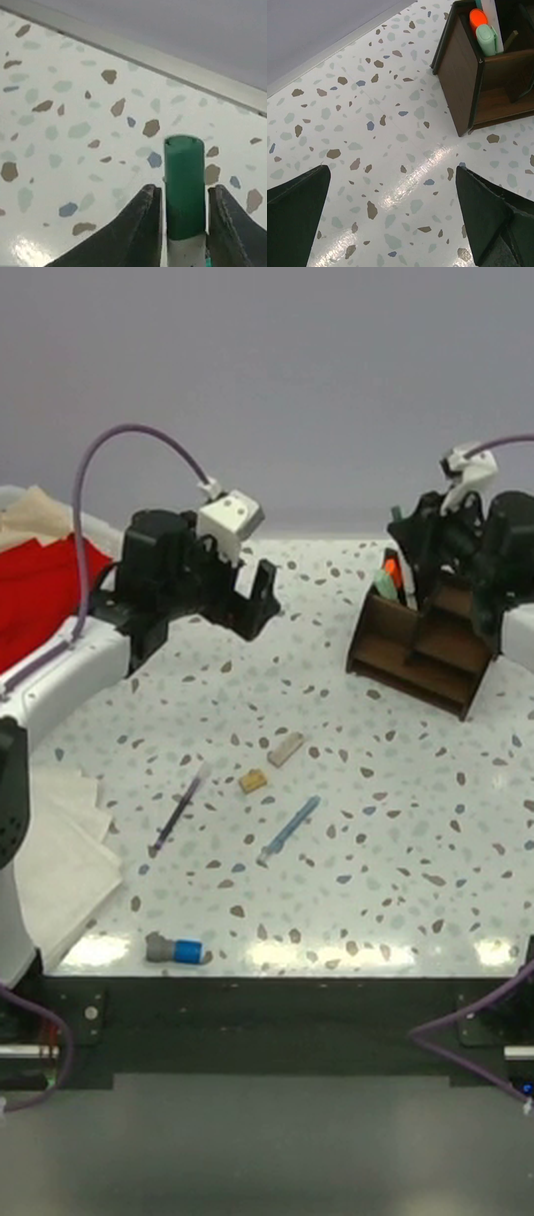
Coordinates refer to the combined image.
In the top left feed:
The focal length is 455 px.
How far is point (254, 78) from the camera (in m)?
0.423
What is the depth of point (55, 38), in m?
0.477
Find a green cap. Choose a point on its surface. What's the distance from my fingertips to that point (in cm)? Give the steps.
Where the fingertips would meet: pixel (183, 196), depth ≈ 14.9 cm
Green cap: pixel (183, 163), depth ≈ 13.0 cm
Forward = object depth − fingertip depth = 13.0 − 14.9 = -1.9 cm
Right of the fingertips ≈ 0.0 cm
Down from the fingertips ≈ -1.2 cm
Distance = √(forward² + right² + down²) = √((-1.9)² + 0.0² + (-1.2)²) = 2.2 cm
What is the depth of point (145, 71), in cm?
43.6
